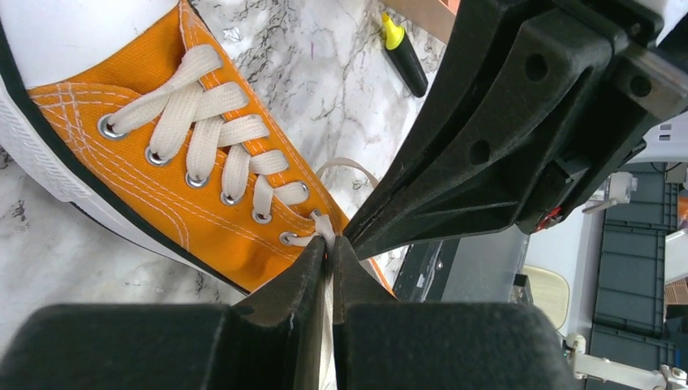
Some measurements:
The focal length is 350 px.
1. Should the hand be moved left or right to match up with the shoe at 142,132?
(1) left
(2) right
(1) left
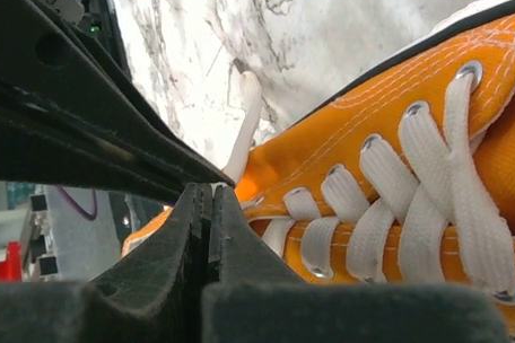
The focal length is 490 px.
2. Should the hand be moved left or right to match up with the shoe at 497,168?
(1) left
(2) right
(2) right
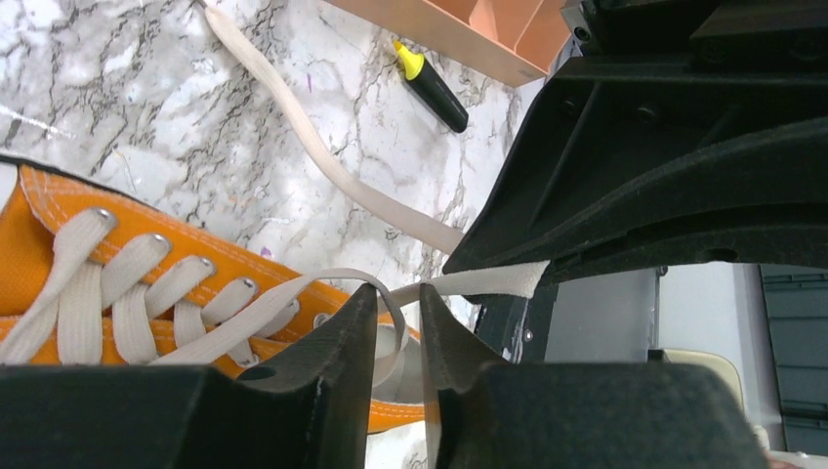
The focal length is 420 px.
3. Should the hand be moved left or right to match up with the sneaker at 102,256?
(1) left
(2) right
(1) left
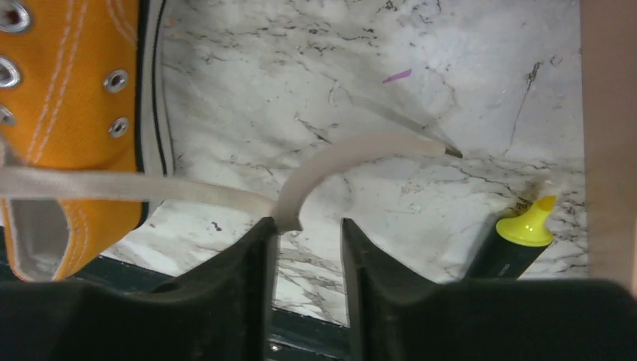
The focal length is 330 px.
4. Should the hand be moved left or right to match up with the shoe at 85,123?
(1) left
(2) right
(1) left
